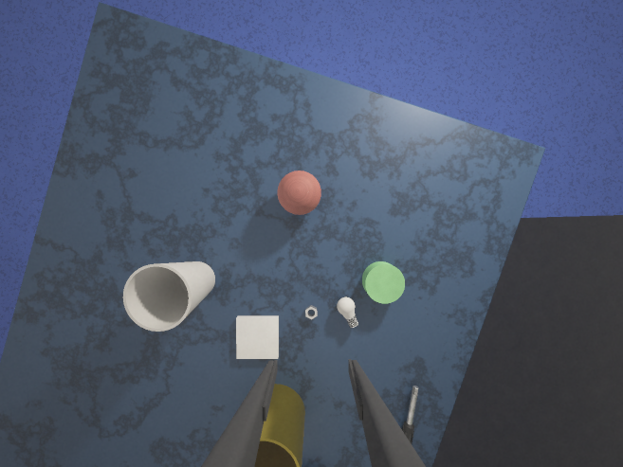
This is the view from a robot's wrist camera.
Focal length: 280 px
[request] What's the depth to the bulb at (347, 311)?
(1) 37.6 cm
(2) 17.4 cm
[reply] 1
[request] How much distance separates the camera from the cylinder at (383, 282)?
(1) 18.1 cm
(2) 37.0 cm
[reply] 2
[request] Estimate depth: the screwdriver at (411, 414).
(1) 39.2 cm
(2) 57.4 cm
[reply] 1
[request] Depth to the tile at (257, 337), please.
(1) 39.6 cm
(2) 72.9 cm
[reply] 1
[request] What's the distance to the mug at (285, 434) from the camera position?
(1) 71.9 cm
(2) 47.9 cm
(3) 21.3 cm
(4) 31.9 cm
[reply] 4
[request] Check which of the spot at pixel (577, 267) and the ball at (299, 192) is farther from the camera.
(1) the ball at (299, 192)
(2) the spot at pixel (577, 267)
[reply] 2
